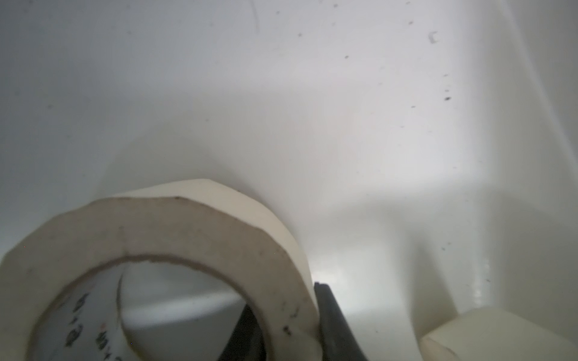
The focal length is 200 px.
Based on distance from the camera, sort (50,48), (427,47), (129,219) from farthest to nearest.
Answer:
(427,47), (50,48), (129,219)

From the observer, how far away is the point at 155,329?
0.335ft

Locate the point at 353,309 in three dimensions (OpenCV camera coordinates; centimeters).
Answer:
(3.9, 7.3, 12.3)

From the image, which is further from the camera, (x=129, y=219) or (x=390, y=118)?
(x=390, y=118)

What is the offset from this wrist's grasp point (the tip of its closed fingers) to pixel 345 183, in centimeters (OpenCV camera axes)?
(3.2, -4.9, 1.8)

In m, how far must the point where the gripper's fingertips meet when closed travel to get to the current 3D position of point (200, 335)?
0.055

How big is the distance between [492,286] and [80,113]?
246 millimetres

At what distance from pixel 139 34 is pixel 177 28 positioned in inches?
0.66

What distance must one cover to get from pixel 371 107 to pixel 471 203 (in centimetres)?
8.5

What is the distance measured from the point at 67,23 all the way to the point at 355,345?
16.1 centimetres

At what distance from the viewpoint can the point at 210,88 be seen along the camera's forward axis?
9.8 centimetres

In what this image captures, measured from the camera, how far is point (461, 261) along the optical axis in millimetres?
127

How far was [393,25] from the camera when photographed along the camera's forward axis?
109 mm

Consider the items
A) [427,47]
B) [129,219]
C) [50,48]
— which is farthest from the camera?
[427,47]

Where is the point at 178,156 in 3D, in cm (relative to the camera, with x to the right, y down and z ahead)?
(-5.4, -1.1, 9.9)

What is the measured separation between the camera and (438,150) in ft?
0.387

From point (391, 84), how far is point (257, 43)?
0.242 ft

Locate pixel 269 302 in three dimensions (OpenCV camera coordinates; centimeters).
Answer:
(-0.6, 3.5, 6.3)

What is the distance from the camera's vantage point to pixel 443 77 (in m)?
0.115

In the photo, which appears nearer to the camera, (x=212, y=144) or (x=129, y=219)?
(x=129, y=219)

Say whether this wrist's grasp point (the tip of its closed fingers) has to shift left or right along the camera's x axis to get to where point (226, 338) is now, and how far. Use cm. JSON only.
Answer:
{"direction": "left", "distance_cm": 3.3}

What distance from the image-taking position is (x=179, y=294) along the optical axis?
102 millimetres

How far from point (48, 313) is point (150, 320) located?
4.7 centimetres

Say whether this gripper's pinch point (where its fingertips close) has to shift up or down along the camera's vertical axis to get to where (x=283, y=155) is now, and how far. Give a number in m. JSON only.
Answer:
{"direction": "up", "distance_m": 0.063}

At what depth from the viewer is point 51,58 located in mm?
87

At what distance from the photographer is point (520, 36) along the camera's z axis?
0.111m

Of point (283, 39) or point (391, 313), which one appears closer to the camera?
point (283, 39)
